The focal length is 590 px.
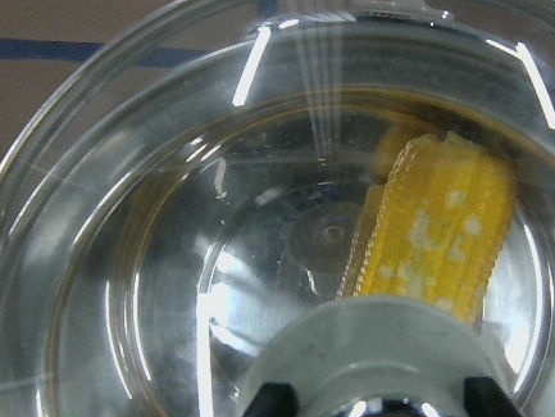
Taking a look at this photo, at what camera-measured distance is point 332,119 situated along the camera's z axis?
0.24 metres

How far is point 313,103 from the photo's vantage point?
0.21 metres

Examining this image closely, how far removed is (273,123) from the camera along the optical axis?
0.757ft

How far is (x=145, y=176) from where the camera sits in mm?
207

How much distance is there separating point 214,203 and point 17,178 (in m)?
0.10

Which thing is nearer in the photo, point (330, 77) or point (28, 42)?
point (330, 77)

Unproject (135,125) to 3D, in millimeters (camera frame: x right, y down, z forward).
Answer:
(-44, -26, 187)

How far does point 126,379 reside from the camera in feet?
0.84

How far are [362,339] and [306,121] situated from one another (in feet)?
0.36

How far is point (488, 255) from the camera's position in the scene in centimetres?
22.2

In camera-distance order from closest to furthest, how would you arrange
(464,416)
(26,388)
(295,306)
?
(464,416), (26,388), (295,306)

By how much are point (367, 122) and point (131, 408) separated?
15.4 cm

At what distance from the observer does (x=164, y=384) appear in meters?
0.28

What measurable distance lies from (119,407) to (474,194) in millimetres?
164

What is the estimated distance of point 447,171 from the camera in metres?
0.22

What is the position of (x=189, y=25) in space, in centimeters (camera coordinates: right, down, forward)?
(-2.6, -5.5, 18.0)

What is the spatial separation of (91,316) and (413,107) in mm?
144

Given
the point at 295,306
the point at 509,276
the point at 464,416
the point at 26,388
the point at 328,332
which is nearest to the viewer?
the point at 464,416

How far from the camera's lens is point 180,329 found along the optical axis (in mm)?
281

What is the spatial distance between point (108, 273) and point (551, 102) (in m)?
0.18

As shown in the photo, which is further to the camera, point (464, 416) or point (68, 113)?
point (68, 113)

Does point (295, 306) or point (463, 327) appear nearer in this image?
point (463, 327)

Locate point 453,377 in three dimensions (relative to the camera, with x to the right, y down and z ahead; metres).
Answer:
(0.043, 0.041, 0.142)
